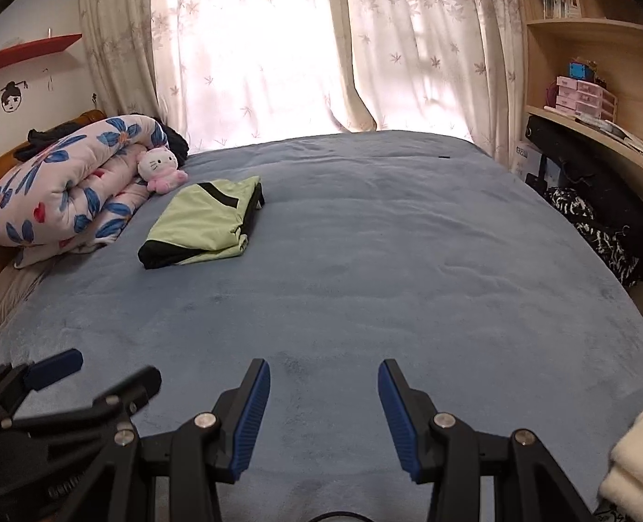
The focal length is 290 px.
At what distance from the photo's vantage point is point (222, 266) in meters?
0.53

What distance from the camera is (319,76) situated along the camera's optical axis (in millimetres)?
1151

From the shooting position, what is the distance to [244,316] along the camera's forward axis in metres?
0.42

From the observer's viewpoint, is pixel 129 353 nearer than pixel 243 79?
Yes

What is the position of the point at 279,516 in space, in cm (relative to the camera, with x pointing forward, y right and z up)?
(18.4, -4.1, -23.8)

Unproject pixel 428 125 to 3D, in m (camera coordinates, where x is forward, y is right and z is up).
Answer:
(1.268, 0.538, 0.705)

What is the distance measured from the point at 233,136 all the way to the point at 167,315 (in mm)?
1181

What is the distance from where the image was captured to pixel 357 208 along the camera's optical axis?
0.66 meters

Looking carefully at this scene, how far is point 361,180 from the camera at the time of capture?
789 mm

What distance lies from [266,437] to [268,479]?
1.93 inches

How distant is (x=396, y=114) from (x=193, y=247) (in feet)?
3.86

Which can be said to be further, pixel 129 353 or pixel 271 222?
pixel 271 222

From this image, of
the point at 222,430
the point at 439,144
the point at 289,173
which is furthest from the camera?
the point at 439,144

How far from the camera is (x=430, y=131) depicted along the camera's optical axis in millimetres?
1272

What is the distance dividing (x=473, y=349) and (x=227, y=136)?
1.44m

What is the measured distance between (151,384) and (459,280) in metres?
0.45

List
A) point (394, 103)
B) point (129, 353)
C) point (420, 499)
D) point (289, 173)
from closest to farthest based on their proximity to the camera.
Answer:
point (420, 499), point (129, 353), point (289, 173), point (394, 103)

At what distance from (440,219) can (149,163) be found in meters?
0.99

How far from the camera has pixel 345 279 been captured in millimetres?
463

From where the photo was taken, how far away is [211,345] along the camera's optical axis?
37.3 centimetres

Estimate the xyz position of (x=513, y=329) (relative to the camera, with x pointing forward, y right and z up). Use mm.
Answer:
(336, 279, -92)

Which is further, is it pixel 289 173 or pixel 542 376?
pixel 289 173

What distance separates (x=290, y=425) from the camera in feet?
0.89
